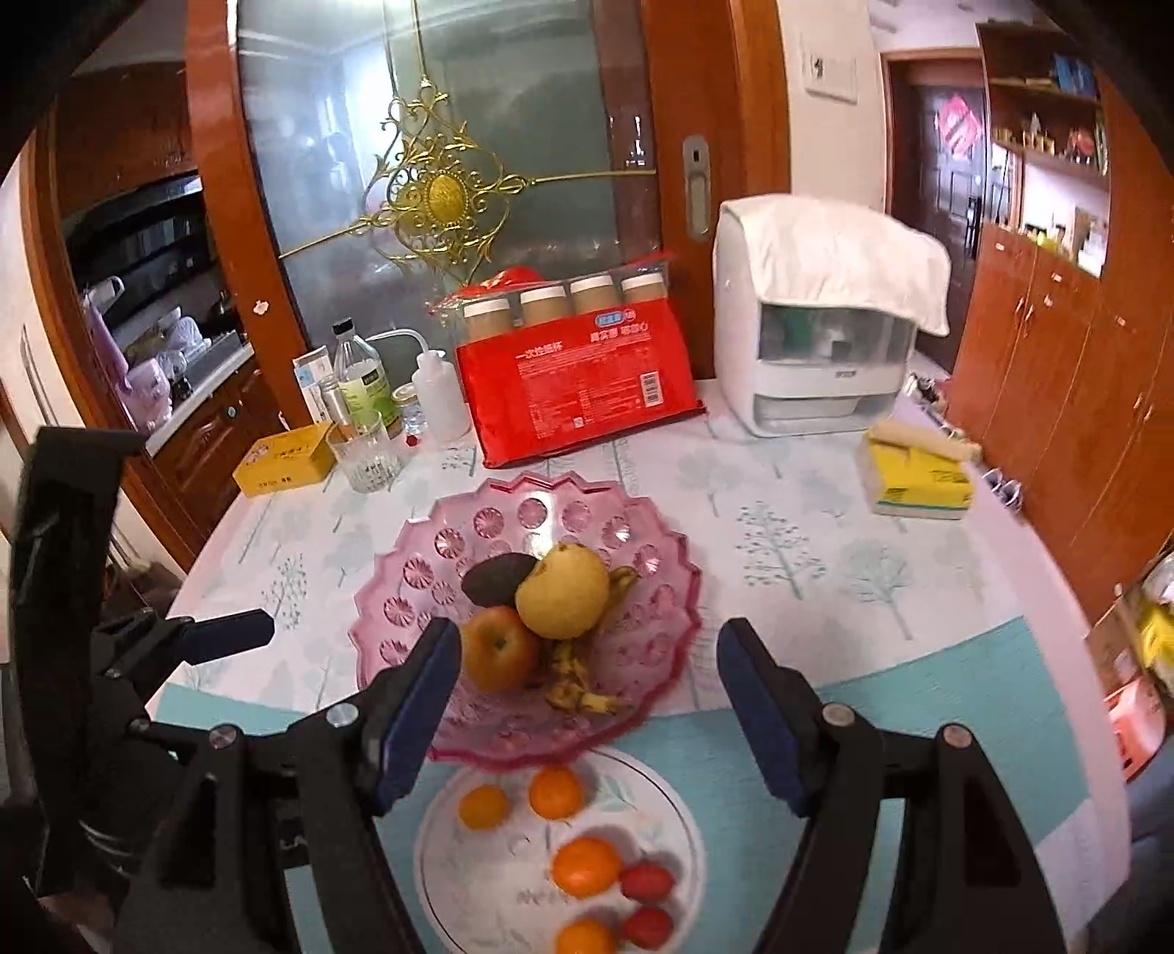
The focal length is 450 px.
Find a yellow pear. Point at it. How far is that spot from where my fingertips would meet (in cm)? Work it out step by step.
Where the fingertips would meet: at (592, 628), depth ≈ 12.9 cm
Yellow pear: at (560, 601), depth ≈ 30.4 cm
Ahead = object depth − fingertip depth = 30.4 − 12.9 = 17.5 cm
Right of the fingertips ≈ -2.1 cm
Down from the fingertips ≈ 3.0 cm
Distance = √(ahead² + right² + down²) = √(17.5² + (-2.1)² + 3.0²) = 17.9 cm
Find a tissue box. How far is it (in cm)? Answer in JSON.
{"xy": [291, 459], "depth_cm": 56.2}
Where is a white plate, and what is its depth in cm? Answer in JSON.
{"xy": [499, 886], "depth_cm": 22.2}
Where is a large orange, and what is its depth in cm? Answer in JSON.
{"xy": [556, 789], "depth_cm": 25.1}
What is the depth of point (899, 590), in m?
0.357
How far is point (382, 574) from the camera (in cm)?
36.3
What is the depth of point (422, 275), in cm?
59.5
